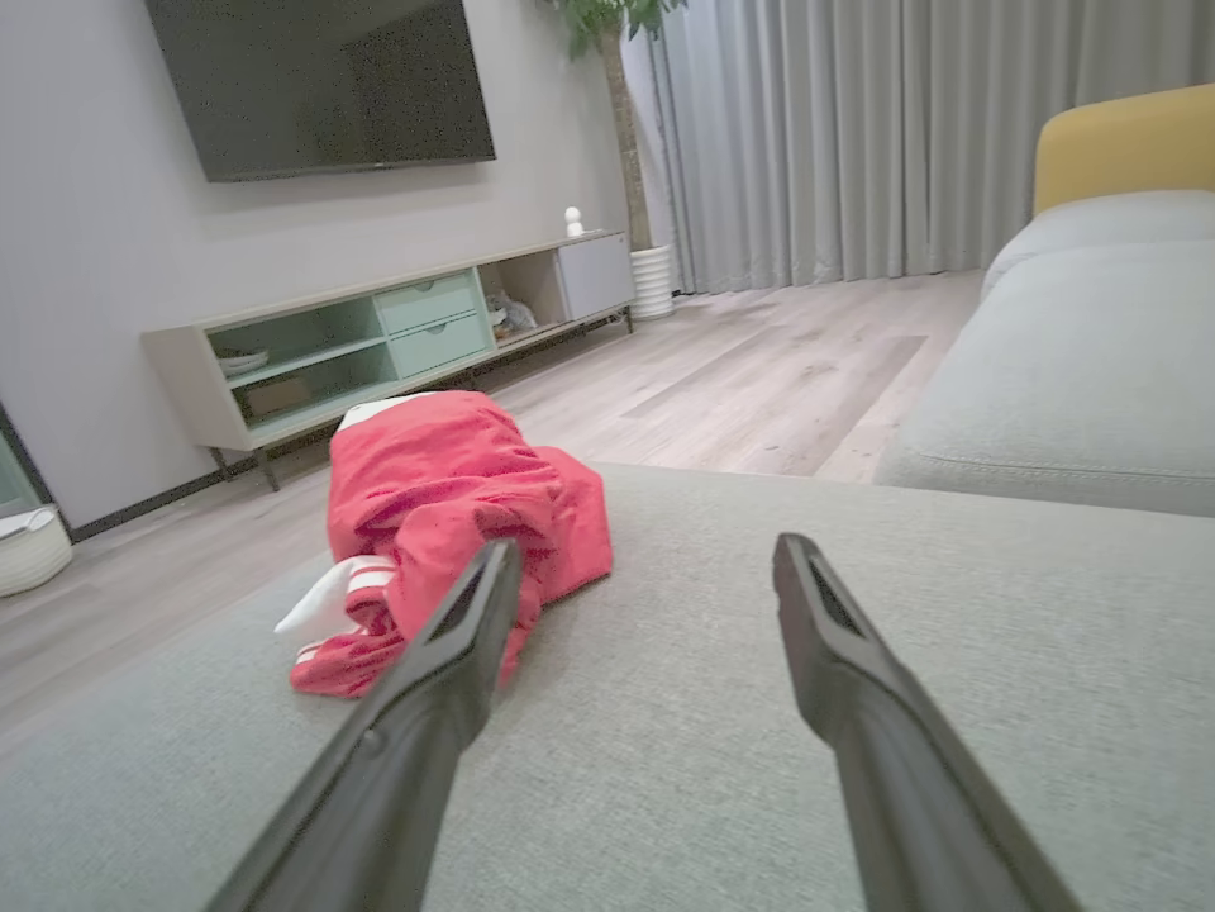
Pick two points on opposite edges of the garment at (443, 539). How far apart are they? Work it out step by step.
Real size ~ 15.7 cm
Edge pixels: (330, 551), (608, 522)
Apparent size = sqrt((608 - 330)**2 + (551 - 522)**2) = 280 px
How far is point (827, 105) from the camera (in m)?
3.241
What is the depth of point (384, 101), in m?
2.262
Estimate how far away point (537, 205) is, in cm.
303.6
